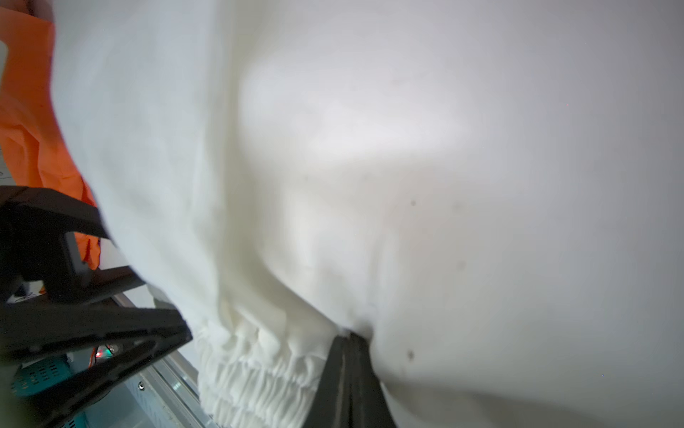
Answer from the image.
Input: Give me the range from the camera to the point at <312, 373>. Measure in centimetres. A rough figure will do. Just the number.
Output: 10
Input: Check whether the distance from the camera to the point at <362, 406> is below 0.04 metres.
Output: no
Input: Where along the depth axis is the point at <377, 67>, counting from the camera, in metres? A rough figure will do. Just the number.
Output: 0.06
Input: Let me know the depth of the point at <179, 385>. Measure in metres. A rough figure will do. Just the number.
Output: 0.22
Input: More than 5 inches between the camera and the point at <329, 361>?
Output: no
